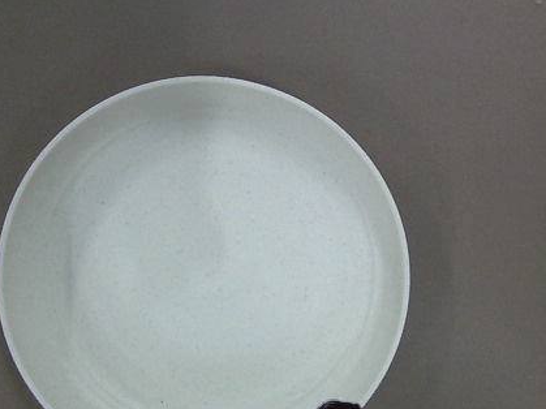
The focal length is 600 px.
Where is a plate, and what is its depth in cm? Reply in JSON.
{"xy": [203, 279], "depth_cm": 30.4}
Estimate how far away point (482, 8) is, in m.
0.316
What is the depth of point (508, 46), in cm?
31.8
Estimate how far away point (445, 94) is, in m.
0.316
